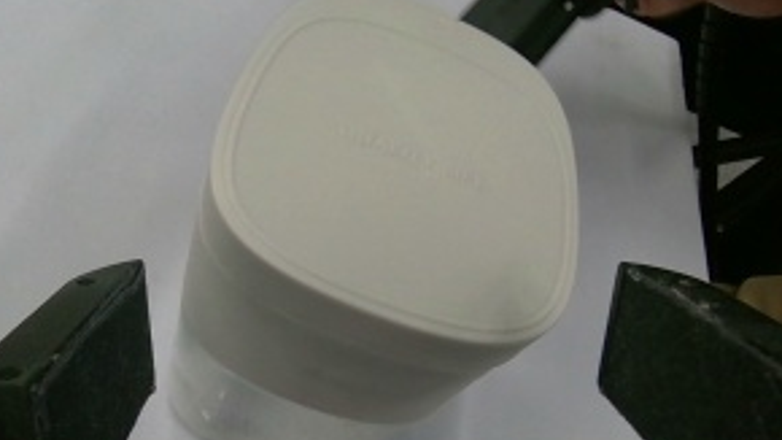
**gripper aperture needed for the lid? A rough figure will do.**
about 76 millimetres

**What's the length of the vector from the lid seen at 392,190 to the container seen at 384,252? A rough figure will do.**
about 14 millimetres

